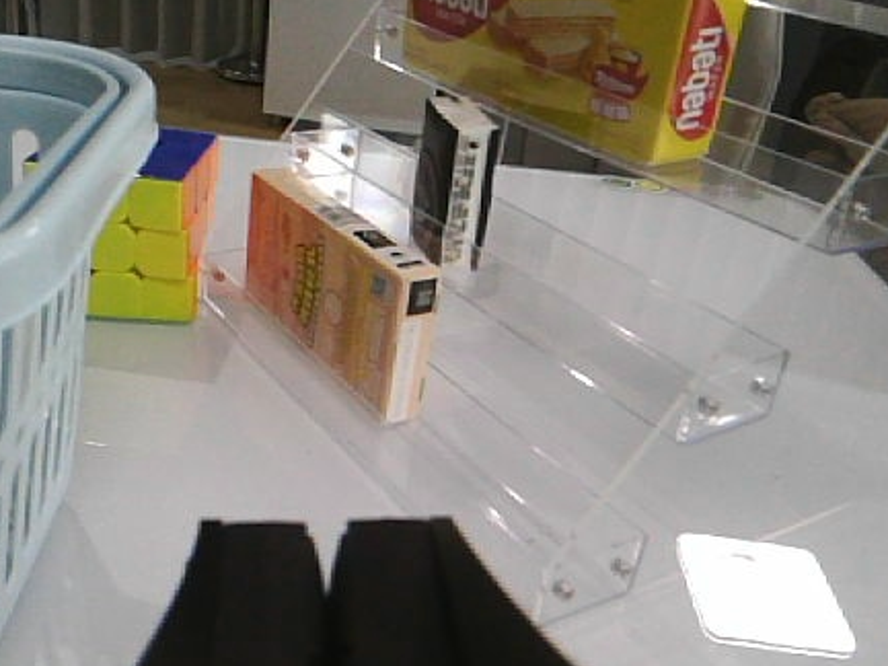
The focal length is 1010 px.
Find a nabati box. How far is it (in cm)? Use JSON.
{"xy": [572, 17], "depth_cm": 46.9}
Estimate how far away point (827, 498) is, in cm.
49.4
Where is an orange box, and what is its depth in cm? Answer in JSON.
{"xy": [336, 282], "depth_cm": 51.9}
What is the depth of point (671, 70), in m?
0.43
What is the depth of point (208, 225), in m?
0.63
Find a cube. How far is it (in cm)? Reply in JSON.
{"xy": [151, 223], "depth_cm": 55.5}
